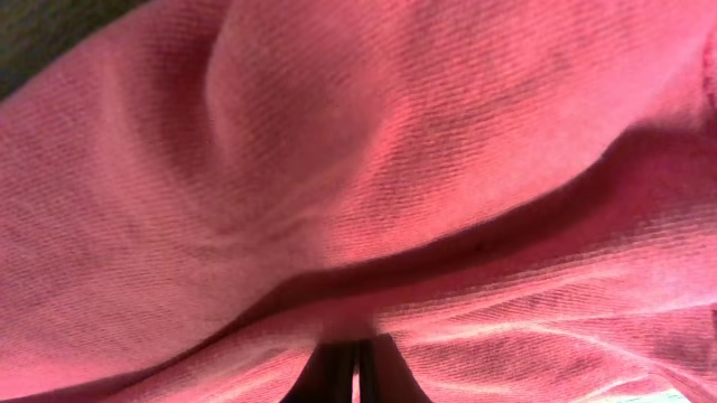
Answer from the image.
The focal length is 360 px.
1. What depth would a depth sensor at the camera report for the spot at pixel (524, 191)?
roughly 7.7 centimetres
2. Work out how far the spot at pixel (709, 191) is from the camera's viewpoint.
roughly 7.6 centimetres
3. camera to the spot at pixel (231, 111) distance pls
roughly 6.5 centimetres
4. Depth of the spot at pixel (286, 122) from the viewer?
roughly 6.6 centimetres
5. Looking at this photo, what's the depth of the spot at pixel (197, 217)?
roughly 7.5 centimetres
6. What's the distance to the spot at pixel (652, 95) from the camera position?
roughly 7.0 centimetres
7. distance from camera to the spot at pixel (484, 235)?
roughly 8.3 centimetres
